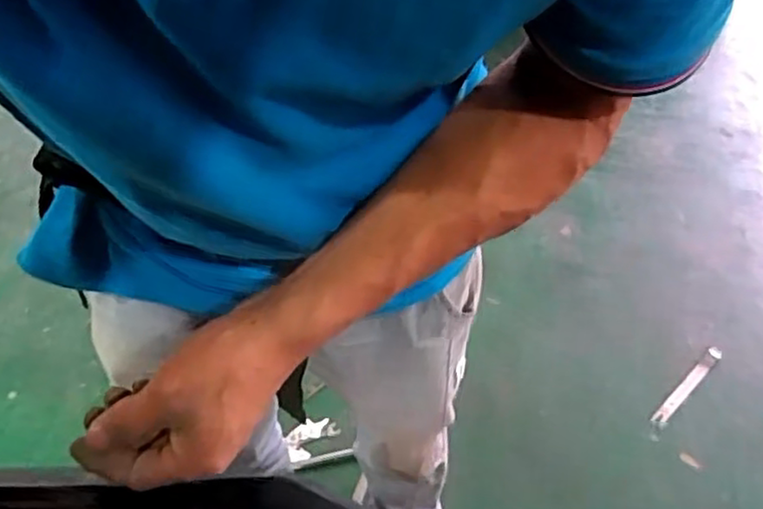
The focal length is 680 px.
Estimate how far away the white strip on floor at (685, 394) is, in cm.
133.8
